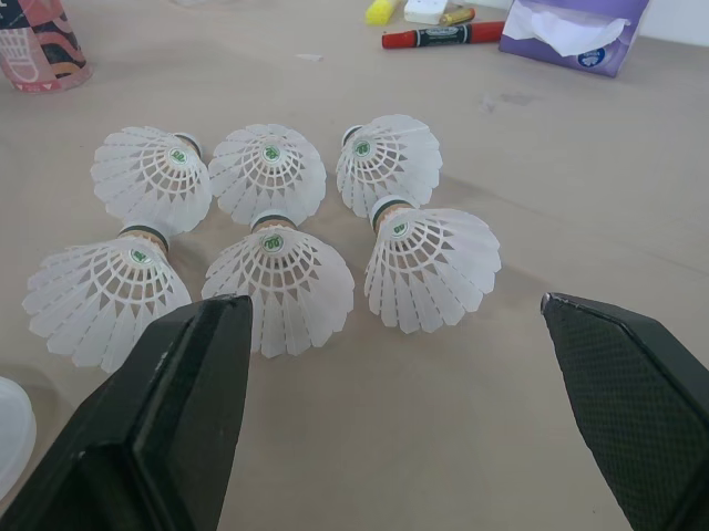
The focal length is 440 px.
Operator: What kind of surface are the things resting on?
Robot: A plain beige tabletop
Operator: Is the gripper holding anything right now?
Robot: No, its jaws are open and nothing is between them.
Operator: What's the as-the-crow-flies distance from the pink tube at pixel column 40, row 44 to point column 397, row 247, in m?
Robot: 0.354 m
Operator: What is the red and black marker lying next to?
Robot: A purple tissue pack
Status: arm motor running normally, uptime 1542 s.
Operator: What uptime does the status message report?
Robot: The reported uptime is 1542 s.
